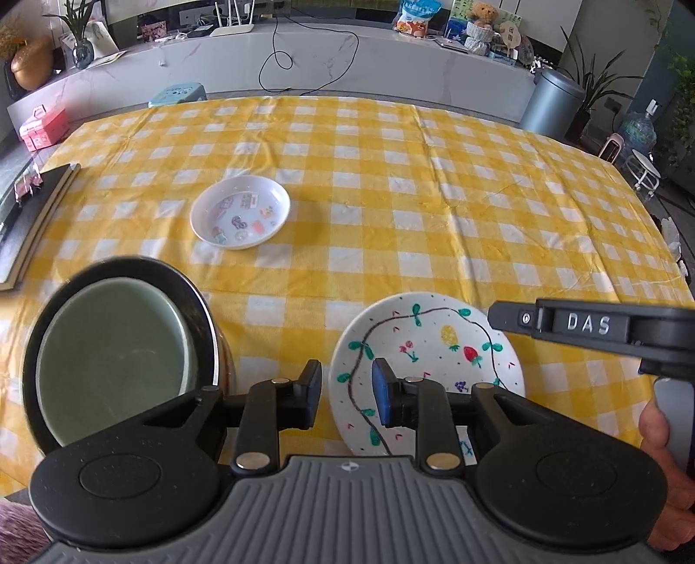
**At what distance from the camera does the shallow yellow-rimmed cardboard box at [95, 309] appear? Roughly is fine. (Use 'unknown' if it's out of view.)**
unknown

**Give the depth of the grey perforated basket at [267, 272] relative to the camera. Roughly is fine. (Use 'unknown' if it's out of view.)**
unknown

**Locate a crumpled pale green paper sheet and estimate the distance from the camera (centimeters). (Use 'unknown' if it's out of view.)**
unknown

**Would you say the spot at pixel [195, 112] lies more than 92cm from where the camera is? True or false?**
False.

